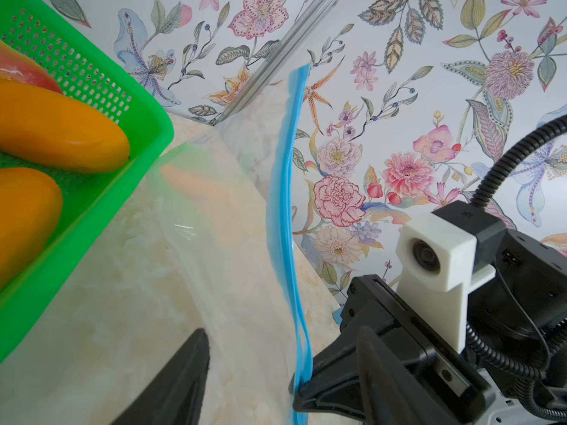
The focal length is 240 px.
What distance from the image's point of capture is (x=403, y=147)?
629 mm

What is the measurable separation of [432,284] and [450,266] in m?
0.017

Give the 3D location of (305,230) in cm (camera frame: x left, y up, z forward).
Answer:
(-6.9, -5.2, 74.9)

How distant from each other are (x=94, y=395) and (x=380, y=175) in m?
0.667

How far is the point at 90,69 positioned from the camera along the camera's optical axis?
299mm

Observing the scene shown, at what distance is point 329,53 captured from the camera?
670 millimetres

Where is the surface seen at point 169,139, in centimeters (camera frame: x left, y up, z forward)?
(14.5, 8.7, 30.0)

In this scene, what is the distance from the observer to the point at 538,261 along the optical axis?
0.159 meters

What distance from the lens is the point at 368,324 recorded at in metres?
0.163

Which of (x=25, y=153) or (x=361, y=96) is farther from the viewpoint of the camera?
(x=361, y=96)

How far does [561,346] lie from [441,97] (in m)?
0.593

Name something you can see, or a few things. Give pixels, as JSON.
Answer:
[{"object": "zipper", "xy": [280, 207]}]

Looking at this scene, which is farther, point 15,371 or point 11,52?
point 11,52

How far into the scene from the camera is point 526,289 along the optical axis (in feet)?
0.541

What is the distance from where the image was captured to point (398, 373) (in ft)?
0.232

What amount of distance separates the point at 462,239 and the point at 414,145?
58.8cm

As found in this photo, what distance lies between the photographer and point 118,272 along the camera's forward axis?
0.855 feet

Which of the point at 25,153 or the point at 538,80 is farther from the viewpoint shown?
the point at 538,80
